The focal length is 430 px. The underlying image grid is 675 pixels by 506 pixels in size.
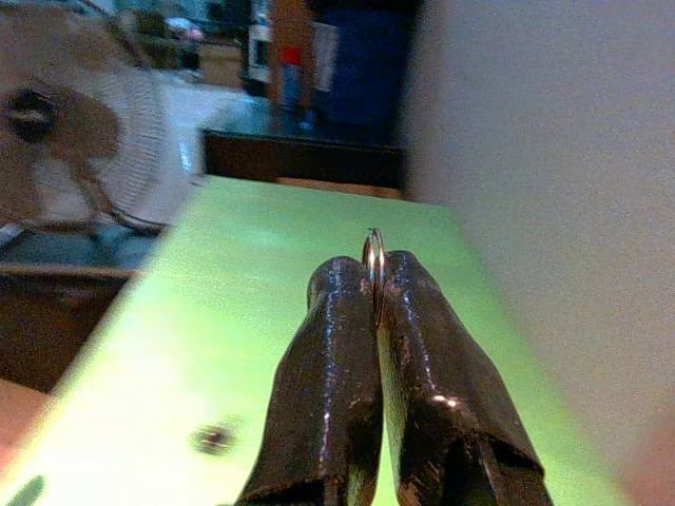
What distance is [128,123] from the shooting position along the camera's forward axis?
2.732 feet

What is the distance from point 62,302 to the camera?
831 millimetres

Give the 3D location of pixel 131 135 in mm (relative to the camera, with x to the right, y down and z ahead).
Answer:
(-415, -234, 844)

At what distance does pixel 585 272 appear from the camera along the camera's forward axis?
0.381m

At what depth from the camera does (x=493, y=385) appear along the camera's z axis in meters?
0.064

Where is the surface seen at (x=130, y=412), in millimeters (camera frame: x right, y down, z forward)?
(-169, 130, 342)

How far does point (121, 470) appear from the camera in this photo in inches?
11.90

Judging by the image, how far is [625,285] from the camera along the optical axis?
334mm

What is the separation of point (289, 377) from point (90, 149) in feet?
3.129

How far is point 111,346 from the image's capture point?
0.400 meters

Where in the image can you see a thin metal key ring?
[371, 252]

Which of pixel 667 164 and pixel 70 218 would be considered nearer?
pixel 667 164

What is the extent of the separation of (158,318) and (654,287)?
43.7 centimetres

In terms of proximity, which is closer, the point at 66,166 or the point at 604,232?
the point at 604,232

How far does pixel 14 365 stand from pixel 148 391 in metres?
0.825

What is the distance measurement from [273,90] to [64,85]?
0.659 metres

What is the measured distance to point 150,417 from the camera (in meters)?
0.339

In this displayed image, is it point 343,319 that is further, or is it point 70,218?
point 70,218
